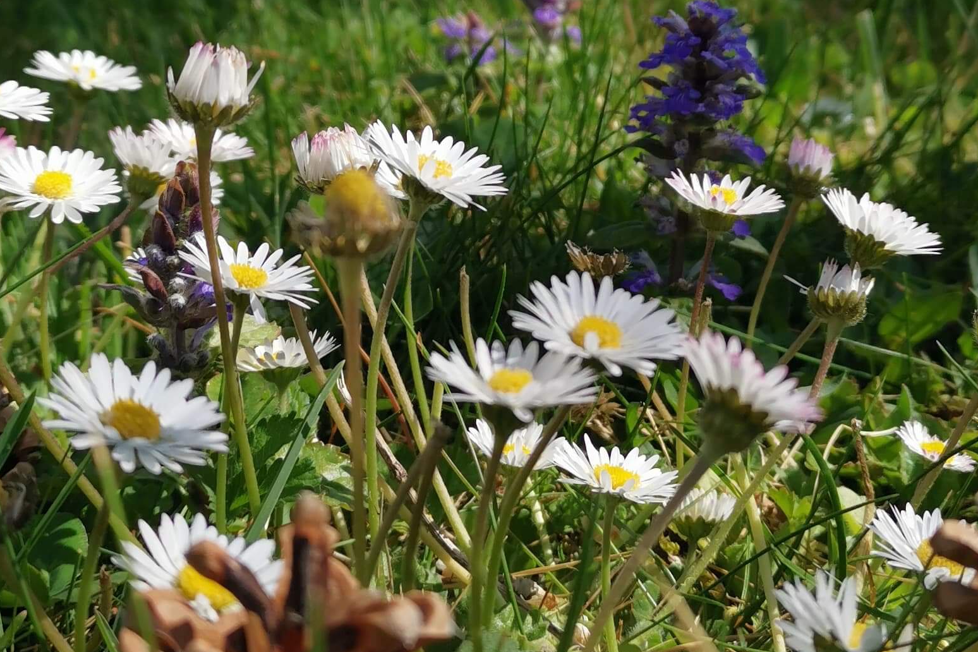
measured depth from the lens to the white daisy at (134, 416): 26.1cm
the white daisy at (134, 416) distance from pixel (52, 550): 5.7cm
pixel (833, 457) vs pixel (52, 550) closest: pixel (52, 550)
